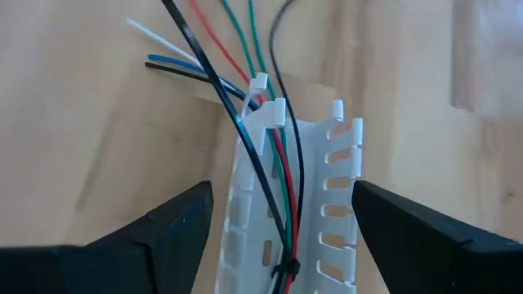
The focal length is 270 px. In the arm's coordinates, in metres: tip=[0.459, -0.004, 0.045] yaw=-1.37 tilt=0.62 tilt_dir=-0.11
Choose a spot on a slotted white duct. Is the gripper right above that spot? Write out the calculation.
Slotted white duct: pixel (281, 203)
Spot straight below the gripper: (274, 198)
Gap right in the picture ≈ 0.005 m
Gap up in the picture ≈ -0.003 m
Picture right, in the arm's axes = (cos(yaw), sin(yaw)) = (cos(-1.37), sin(-1.37)) = (0.199, -0.980)
Picture up, in the arm's axes = (-sin(yaw), cos(yaw)) = (0.980, 0.199)
Move = gap right × picture right + gap up × picture up = 0.005 × (0.199, -0.980) + (-0.003) × (0.980, 0.199) = (-0.002, -0.005) m
Target = tip + move = (0.459, -0.004) + (-0.002, -0.005) = (0.457, -0.009) m
Length of the move = √((-0.002)² + (-0.005)²) = 0.005 m
Lined up (within 0.02 m)? 0.005 < 0.02, so yes
